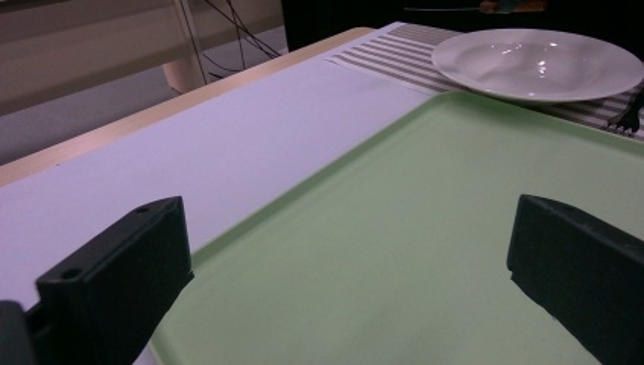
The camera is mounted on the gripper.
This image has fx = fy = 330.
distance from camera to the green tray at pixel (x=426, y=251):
9.2 in
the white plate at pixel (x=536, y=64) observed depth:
16.5 in
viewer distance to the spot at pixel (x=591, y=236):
2.8 in
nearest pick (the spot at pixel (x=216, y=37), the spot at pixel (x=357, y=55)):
The spot at pixel (x=357, y=55)
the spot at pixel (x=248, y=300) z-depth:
8.4 in
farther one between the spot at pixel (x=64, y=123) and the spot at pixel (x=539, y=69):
The spot at pixel (x=64, y=123)
